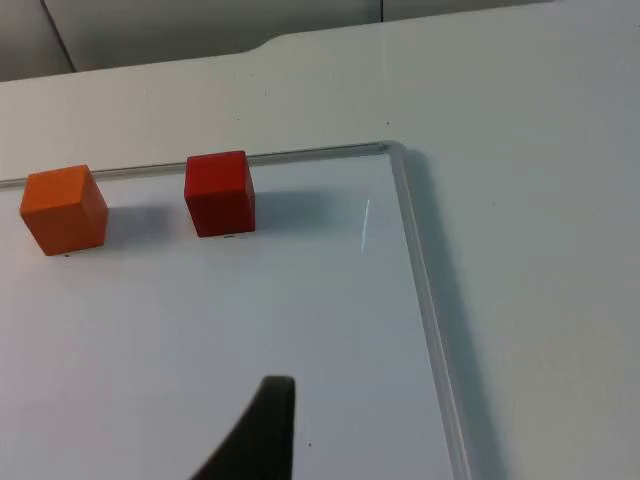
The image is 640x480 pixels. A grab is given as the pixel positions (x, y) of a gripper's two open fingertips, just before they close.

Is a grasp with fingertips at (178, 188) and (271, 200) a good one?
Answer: Yes

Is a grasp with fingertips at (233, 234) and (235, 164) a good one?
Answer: Yes

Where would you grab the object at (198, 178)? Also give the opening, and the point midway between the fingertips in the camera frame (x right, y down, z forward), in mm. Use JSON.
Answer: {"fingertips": [[181, 203], [264, 194]], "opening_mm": 71, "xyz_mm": [-81, -49, 513]}

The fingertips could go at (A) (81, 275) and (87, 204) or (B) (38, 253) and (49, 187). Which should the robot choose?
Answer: B

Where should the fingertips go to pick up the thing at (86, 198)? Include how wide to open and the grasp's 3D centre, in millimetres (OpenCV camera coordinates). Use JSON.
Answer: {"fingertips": [[22, 235], [112, 197]], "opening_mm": 77, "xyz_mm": [-210, -35, 515]}

